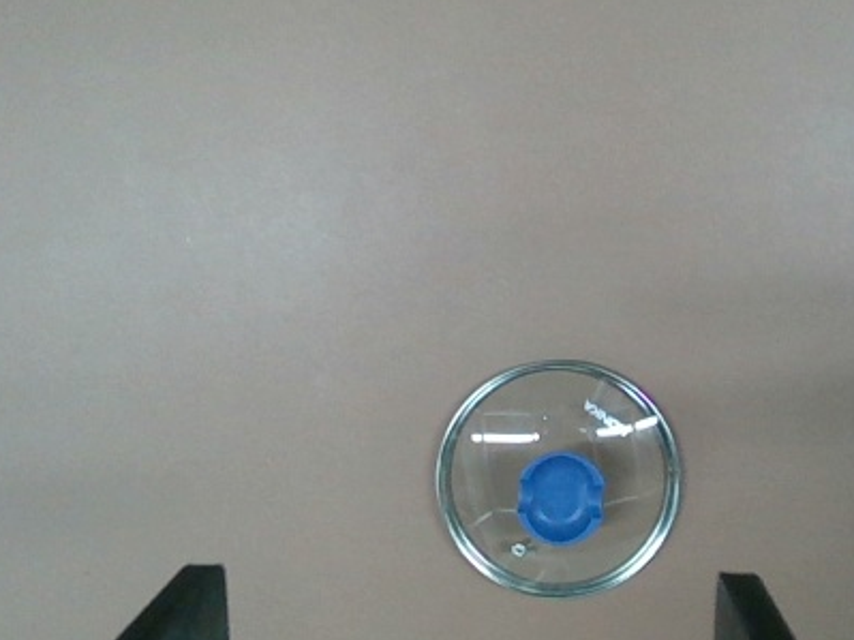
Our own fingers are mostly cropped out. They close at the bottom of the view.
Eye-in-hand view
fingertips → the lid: 38.1cm
